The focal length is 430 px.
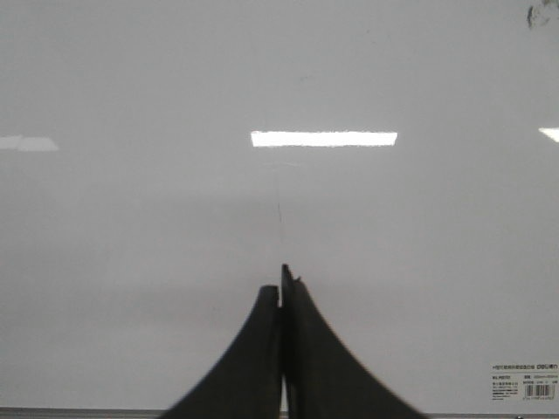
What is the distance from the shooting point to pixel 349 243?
31.0 centimetres

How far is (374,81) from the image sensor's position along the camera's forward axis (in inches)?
11.94

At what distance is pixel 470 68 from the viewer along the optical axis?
11.86 inches

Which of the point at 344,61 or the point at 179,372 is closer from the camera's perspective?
the point at 344,61

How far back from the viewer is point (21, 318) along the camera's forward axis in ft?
1.09

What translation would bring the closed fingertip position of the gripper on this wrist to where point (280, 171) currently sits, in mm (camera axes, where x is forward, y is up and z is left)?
(193, 52, 0)

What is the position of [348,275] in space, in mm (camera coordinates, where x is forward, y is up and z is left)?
(312, -55, -52)

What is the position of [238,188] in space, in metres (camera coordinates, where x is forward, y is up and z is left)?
(0.313, 0.008, 0.028)

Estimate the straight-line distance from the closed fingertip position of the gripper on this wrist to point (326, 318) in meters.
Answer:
0.21

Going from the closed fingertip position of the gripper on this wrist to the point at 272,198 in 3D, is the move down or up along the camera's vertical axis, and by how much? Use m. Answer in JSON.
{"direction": "up", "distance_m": 0.033}

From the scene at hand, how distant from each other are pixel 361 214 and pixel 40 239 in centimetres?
24.0

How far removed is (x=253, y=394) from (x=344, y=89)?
26.6 centimetres

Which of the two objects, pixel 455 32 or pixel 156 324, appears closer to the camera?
pixel 455 32

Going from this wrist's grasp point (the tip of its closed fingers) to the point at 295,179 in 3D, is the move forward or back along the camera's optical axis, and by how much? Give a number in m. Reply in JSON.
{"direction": "forward", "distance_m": 0.193}

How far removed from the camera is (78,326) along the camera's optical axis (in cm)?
33.2

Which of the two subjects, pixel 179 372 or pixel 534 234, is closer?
pixel 534 234

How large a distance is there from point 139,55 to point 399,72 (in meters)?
0.19

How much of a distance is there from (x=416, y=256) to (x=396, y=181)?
0.182 feet

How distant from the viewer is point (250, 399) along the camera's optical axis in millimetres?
65

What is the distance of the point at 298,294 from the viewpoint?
105mm

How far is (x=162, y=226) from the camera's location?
32.1cm

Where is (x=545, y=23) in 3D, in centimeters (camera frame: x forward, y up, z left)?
(29.9, 12.2, -18.6)

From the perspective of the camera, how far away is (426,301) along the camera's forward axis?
31.0 centimetres

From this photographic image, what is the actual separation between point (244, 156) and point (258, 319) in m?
0.23

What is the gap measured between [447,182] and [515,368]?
0.470ft
